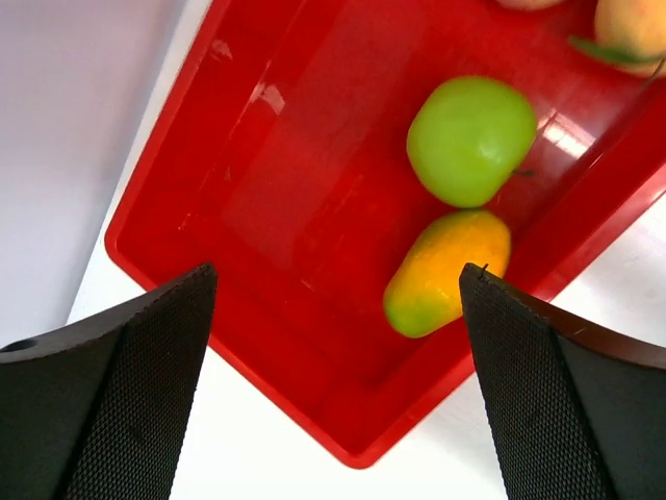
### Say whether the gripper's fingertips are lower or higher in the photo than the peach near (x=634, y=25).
lower

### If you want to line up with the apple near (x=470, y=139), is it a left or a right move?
right

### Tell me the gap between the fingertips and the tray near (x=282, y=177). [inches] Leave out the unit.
8.9

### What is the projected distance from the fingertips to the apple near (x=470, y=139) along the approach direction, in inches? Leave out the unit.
4.8

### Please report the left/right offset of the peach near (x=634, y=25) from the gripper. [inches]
right: 6.2

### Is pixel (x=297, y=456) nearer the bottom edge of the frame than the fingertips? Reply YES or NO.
YES

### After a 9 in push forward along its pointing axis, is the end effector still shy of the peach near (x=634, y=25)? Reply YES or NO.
NO

